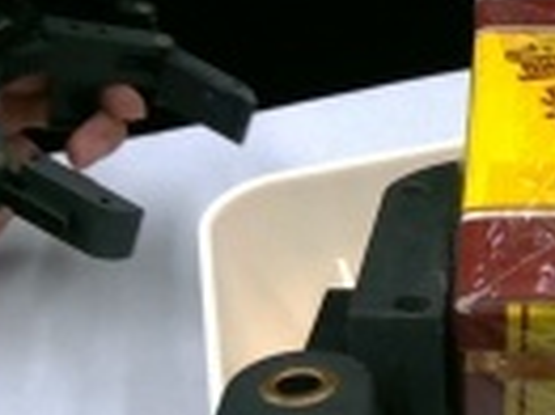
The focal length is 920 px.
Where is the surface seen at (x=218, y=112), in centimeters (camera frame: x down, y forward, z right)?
(-3.6, 36.3, -2.0)

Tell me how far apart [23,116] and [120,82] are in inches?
1.85

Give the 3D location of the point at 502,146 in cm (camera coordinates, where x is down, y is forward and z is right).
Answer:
(-0.6, 9.1, 2.3)

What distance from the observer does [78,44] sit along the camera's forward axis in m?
0.363

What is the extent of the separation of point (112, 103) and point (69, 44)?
31 millimetres

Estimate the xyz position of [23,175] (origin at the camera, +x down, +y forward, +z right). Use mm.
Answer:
(-10, 315, -76)

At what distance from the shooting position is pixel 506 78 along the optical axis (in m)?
0.107

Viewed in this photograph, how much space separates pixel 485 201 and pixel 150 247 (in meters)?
0.371

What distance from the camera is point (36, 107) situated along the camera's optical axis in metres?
0.397

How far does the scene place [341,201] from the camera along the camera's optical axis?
0.296m

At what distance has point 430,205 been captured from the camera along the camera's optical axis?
0.097m

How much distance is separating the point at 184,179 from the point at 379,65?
1.810 ft

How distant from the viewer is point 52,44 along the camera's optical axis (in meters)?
0.360

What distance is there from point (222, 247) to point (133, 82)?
0.401 ft

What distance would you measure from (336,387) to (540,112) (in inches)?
1.61

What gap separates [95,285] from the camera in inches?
16.88

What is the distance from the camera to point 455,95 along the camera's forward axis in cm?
51.5

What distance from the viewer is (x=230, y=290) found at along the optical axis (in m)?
0.277
